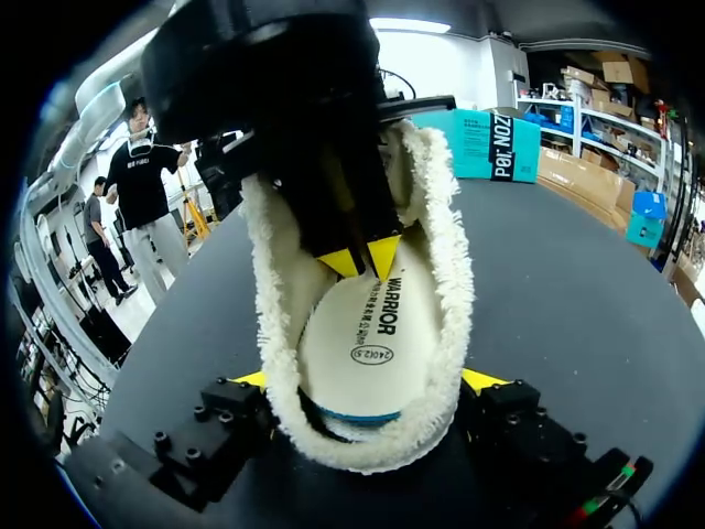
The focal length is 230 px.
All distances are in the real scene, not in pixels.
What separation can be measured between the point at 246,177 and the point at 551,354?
197 millimetres

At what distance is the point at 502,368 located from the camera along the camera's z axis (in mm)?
106

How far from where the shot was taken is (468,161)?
378 millimetres

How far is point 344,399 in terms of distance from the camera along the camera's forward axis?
68 millimetres

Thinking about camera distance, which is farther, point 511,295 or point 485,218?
point 485,218

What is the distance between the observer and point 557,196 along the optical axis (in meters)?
0.339

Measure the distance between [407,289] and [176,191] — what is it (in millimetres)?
3405

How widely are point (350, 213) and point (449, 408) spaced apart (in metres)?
0.102

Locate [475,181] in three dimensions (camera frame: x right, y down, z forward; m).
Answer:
(0.217, -0.200, 0.397)

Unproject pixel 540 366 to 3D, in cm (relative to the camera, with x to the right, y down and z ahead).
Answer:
(10.0, 4.9, 10.0)

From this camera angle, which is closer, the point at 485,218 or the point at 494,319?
the point at 494,319

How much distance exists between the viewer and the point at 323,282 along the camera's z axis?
0.134m

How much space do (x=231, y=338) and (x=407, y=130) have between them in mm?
171

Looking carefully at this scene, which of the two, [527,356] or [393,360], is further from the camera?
[527,356]

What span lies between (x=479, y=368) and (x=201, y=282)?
0.869ft

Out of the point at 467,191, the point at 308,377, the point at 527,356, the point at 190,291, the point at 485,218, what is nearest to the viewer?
the point at 308,377

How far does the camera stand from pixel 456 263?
0.080 m

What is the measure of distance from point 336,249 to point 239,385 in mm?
88

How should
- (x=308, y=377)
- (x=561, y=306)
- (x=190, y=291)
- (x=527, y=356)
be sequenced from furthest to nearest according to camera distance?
(x=190, y=291)
(x=561, y=306)
(x=527, y=356)
(x=308, y=377)

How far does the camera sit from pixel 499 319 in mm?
133

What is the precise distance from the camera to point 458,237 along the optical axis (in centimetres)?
8.5

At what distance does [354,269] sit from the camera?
0.141 m

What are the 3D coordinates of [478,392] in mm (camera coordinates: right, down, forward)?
(42, 42, 73)
